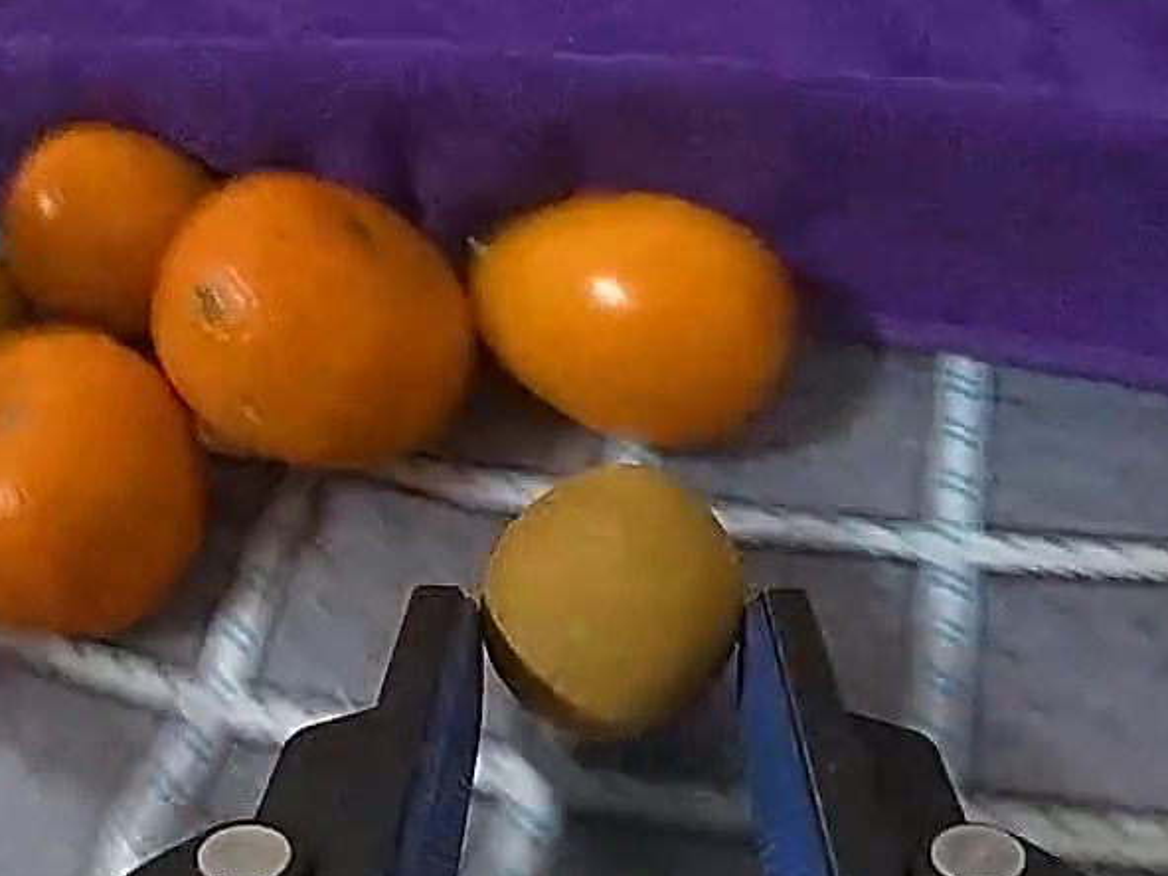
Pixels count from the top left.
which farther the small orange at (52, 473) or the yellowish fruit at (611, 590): The small orange.
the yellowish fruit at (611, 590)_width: 26 mm.
